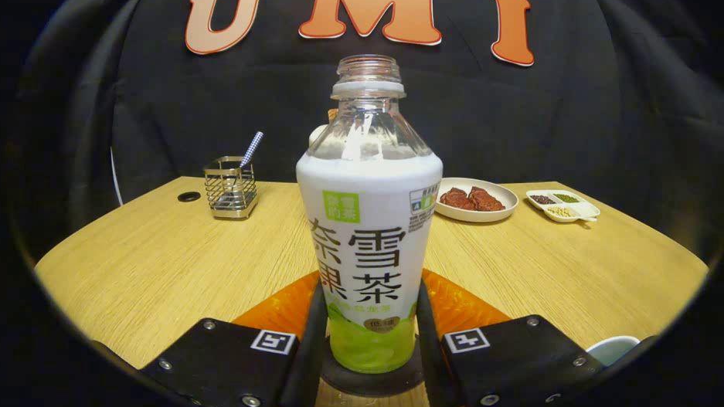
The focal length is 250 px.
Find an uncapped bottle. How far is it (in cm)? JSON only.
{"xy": [370, 220], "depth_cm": 8.0}
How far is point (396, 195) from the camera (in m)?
0.078
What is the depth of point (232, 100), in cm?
54.1
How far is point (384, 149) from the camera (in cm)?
8.2
